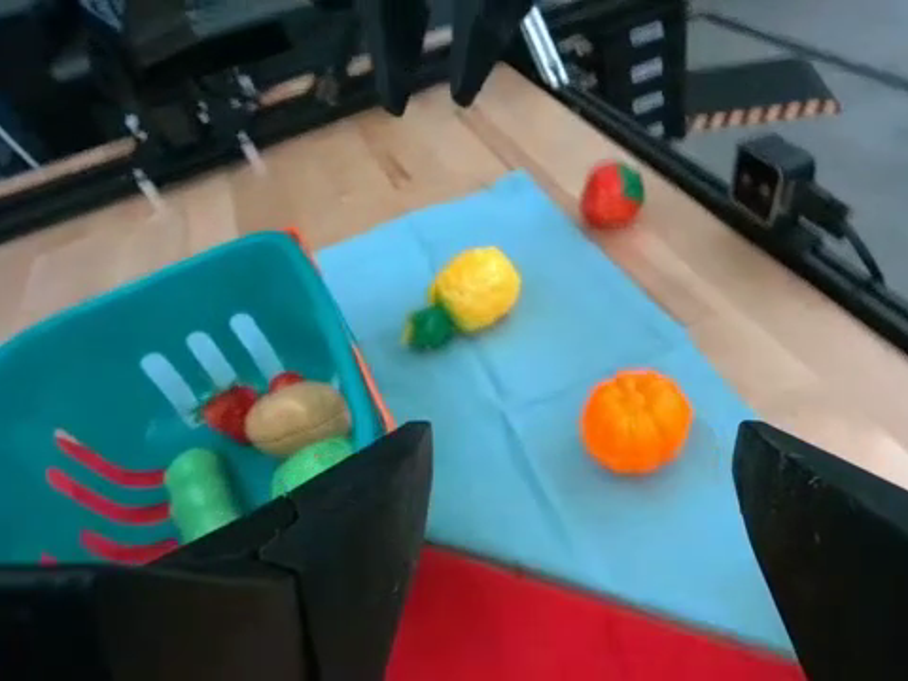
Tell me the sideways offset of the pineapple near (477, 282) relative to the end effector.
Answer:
My estimate is 0.044 m to the left.
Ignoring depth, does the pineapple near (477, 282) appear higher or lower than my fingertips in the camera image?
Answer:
The pineapple near (477, 282) is higher in the camera image.
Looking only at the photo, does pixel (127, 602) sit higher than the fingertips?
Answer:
No.
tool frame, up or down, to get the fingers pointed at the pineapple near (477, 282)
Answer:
In the tool frame, pointing straight at the pineapple near (477, 282) requires the gripper to move down.
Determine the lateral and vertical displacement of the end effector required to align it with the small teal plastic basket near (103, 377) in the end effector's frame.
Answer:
It's 0.251 m to the left and 0.076 m down.
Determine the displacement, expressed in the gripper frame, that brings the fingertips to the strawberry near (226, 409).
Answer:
The TCP reaches the strawberry near (226, 409) after a tool-frame translation of 0.184 m to the left, 0.096 m down and 0.217 m forward.
